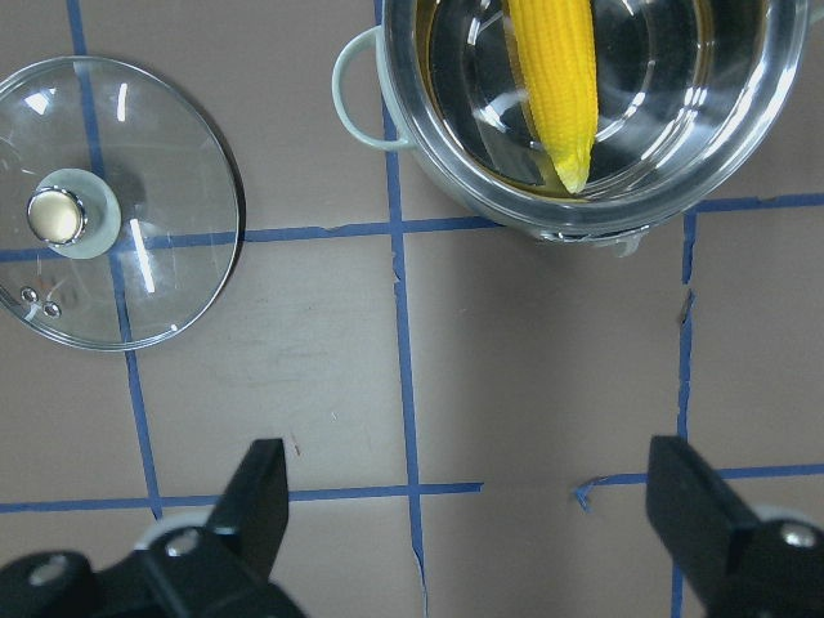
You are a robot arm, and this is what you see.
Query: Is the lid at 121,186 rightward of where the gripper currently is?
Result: no
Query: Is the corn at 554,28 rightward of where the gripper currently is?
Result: yes
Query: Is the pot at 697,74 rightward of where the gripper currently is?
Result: yes
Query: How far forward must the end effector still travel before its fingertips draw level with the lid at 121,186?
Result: ~35.1 centimetres
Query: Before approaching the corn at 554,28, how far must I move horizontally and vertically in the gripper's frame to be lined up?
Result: right 6.5 centimetres and up 16.4 centimetres
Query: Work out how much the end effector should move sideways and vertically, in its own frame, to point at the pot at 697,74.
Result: right 16.8 centimetres and up 14.2 centimetres
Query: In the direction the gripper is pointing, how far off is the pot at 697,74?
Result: ~28.8 centimetres
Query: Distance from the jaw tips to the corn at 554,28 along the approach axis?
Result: ~25.8 centimetres
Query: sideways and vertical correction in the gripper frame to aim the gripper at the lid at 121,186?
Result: left 26.7 centimetres and up 6.6 centimetres
